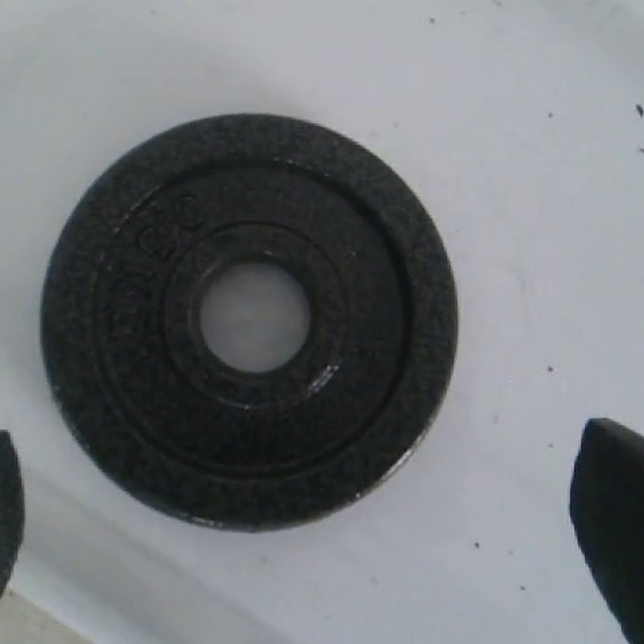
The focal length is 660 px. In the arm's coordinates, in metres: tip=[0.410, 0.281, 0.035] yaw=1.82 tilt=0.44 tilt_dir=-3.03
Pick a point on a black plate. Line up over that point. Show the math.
Black plate: pixel (251, 318)
Going straight down, the gripper lands at: (288, 449)
Error right in the picture: about -0.008 m
Error up in the picture: about 0.028 m
Picture right, in the arm's axes = (cos(yaw), sin(yaw)) = (cos(1.82), sin(1.82)) = (-0.247, 0.969)
Picture up, in the arm's axes = (-sin(yaw), cos(yaw)) = (-0.969, -0.247)
Move = error right * picture right + error up * picture up = -0.008 * (-0.247, 0.969) + 0.028 * (-0.969, -0.247) = (-0.025, -0.015) m
New position = tip + move = (0.410, 0.281) + (-0.025, -0.015) = (0.385, 0.266) m
Distance to move = sqrt((-0.025)^2 + (-0.015)^2) = 0.029 m
Lined up before the move (within 0.02 m)? 0.029 >= 0.02, so no
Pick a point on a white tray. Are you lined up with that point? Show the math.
White tray: pixel (570, 201)
Going straight down, the gripper lands at: (288, 449)
Error right in the picture: about 0.072 m
Error up in the picture: about 0.059 m
Picture right, in the arm's axes = (cos(yaw), sin(yaw)) = (cos(1.82), sin(1.82)) = (-0.247, 0.969)
Picture up, in the arm's axes = (-sin(yaw), cos(yaw)) = (-0.969, -0.247)
Move = error right * picture right + error up * picture up = 0.072 * (-0.247, 0.969) + 0.059 * (-0.969, -0.247) = (-0.075, 0.055) m
New position = tip + move = (0.410, 0.281) + (-0.075, 0.055) = (0.335, 0.336) m
Distance to move = sqrt((-0.075)^2 + 0.055^2) = 0.093 m
Lined up (within 0.02 m)? 0.093 >= 0.02, so no
